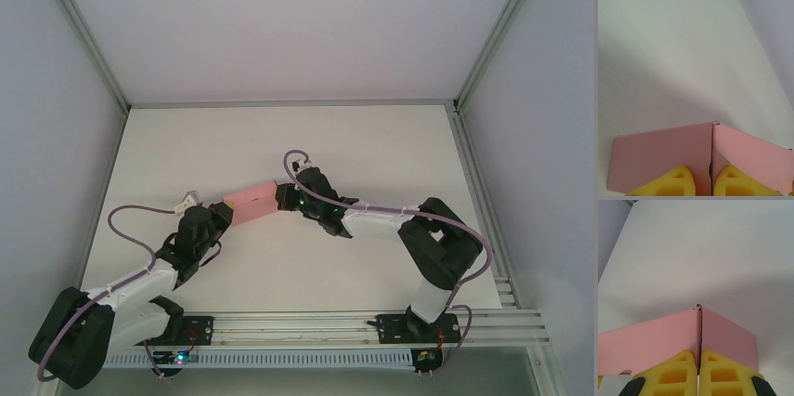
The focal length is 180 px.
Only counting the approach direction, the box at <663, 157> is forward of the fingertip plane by 1 centimeter.
